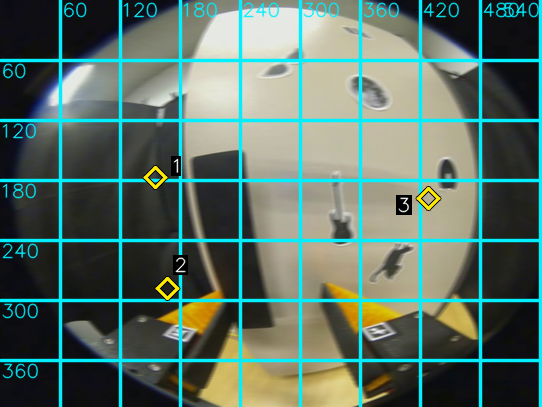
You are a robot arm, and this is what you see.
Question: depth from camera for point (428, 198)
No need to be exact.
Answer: 13cm

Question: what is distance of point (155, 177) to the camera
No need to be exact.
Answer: 95cm

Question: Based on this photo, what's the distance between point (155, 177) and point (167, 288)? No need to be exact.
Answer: 76cm

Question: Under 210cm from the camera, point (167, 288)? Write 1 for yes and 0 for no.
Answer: 1

